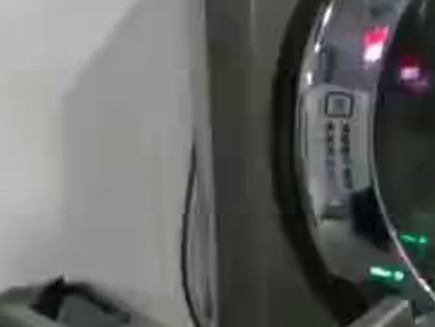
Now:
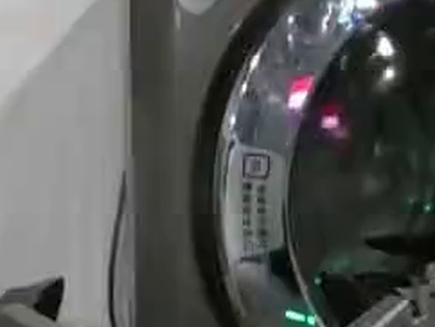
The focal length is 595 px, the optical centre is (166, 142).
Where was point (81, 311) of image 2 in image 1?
[157, 281]
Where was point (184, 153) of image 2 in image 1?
[262, 99]
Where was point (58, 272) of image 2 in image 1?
[131, 242]
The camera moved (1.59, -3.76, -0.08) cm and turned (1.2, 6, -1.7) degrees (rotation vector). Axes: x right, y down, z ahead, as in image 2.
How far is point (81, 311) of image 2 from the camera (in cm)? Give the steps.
Same point in image 1: (157, 281)
Lens distortion: small
With the camera's turn undone = (157, 281) rotated by (-1.2, -6, 1.7) degrees = (90, 294)
Shift in y = 294 − 311 = -17 px
Pixels from centre = 294 − 142 = 152 px
Depth = (focal length × move down − pixels from centre × move ahead) ÷ shift = (595 × (-3.76) − 152 × (-0.08)) ÷ (-17) = (-2237.2 − (-12.16)) ÷ (-17) = -2225.04 ÷ (-17) = 130.9 cm
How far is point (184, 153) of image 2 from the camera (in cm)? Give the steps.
Same point in image 1: (262, 99)
Lens distortion: small
With the camera's turn undone = (262, 99) rotated by (-1.2, -6, 1.7) degrees = (200, 114)
Shift in y = 114 − 153 = -39 px
Pixels from centre = 114 − 142 = -28 px
Depth = (focal length × move down − pixels from centre × move ahead) ÷ shift = (595 × (-3.76) − (-28) × (-0.08)) ÷ (-39) = (-2237.2 − 2.24) ÷ (-39) = -2239.44 ÷ (-39) = 57.4 cm
